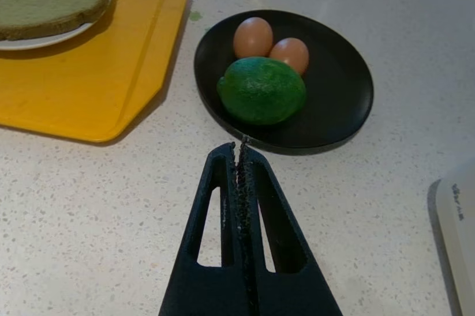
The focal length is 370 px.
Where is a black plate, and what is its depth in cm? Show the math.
Position in the image: (332, 115)
Opposite edges: (196, 53), (369, 111)
Size in pixels = √((369 − 196)² + (111 − 53)²) = 182 px
True size ≈ 19.9 cm
Depth = focal length × true size / size in pixels = 370 × 19.9 / 182 = 40.5 cm
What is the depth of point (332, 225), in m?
0.351
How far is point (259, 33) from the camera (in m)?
0.396
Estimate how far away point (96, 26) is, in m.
0.437
